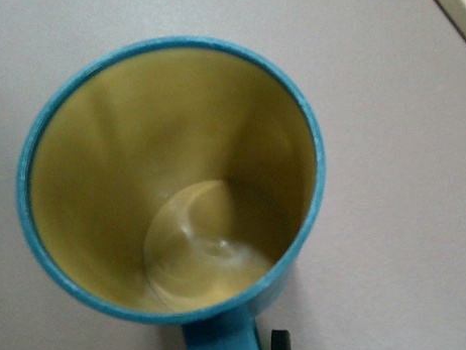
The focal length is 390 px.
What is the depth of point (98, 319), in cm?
19.9
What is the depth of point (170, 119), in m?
0.143
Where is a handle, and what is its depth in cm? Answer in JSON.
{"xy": [223, 342], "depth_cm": 10.6}
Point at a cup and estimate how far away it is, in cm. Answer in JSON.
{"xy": [171, 167], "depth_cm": 17.3}
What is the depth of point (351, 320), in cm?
20.4
